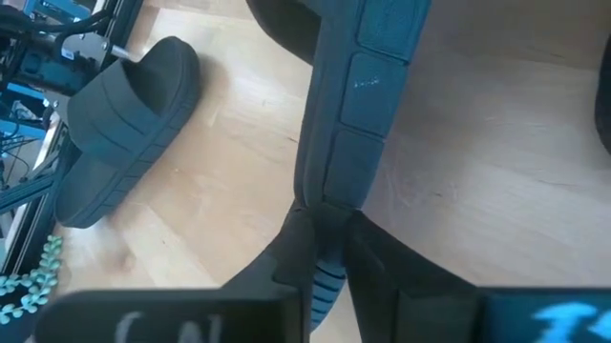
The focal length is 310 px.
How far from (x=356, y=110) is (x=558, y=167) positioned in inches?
3.68

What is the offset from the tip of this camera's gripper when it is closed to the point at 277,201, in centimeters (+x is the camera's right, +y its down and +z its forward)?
(-2.9, 0.2, 9.7)

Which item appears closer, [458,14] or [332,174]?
[332,174]

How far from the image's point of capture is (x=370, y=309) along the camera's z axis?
0.076m

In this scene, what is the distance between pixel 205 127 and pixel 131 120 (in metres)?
0.069

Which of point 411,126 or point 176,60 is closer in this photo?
point 411,126

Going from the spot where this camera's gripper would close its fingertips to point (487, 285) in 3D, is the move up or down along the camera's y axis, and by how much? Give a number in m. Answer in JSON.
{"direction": "down", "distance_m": 0.030}

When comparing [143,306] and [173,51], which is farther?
[173,51]

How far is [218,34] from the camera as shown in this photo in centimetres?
28.1

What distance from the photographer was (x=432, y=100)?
157mm

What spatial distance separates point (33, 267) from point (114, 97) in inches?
12.04

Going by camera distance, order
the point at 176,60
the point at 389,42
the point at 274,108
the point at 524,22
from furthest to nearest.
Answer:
the point at 176,60 > the point at 274,108 > the point at 524,22 > the point at 389,42

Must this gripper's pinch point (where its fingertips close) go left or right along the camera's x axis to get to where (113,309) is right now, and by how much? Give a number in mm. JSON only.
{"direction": "left", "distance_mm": 32}

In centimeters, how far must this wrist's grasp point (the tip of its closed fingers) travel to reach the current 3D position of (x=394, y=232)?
6.0

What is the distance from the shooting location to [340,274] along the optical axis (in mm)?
110

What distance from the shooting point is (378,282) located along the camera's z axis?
70 millimetres

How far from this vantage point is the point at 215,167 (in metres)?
0.251

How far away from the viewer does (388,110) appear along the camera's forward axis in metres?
0.088

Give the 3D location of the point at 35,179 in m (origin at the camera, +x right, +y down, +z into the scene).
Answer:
(-0.363, 0.013, 0.415)

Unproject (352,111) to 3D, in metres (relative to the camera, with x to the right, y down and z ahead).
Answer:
(0.014, -0.017, 0.090)

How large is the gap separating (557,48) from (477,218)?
0.079 metres

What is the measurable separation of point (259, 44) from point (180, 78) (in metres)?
0.080

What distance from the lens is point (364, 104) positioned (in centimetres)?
8.8

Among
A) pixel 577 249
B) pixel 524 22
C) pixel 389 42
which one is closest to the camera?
pixel 389 42

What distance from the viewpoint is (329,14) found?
8.3cm

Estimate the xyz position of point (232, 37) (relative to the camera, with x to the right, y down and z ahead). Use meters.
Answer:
(-0.063, -0.114, 0.268)

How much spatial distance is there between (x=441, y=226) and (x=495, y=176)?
3.2 centimetres
